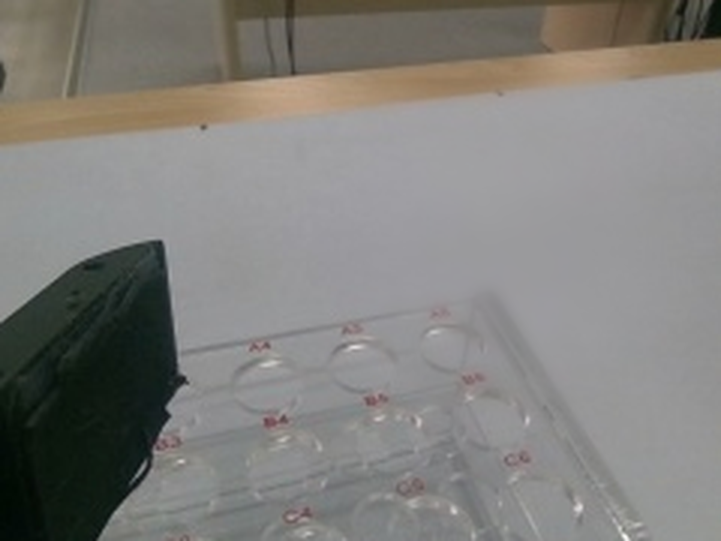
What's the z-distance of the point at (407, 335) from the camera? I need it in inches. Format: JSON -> {"value_in": 6.8}
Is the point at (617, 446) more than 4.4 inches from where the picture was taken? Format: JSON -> {"value": true}
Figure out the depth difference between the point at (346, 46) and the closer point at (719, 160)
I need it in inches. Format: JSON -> {"value_in": 73.1}
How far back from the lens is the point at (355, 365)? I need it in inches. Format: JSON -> {"value_in": 6.5}
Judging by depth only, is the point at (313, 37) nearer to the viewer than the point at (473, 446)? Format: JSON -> {"value": false}
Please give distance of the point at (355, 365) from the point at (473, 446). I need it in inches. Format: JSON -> {"value_in": 1.4}
